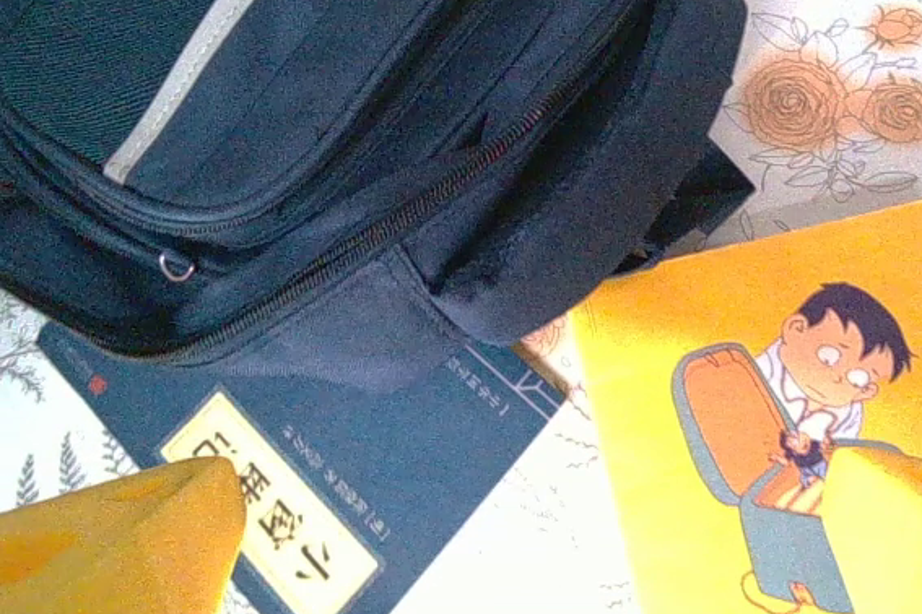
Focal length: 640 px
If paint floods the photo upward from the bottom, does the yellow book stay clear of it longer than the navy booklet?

yes

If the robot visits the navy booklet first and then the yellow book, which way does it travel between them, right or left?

right

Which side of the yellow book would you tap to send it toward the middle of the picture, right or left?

right

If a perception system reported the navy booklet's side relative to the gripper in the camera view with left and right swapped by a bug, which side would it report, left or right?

right

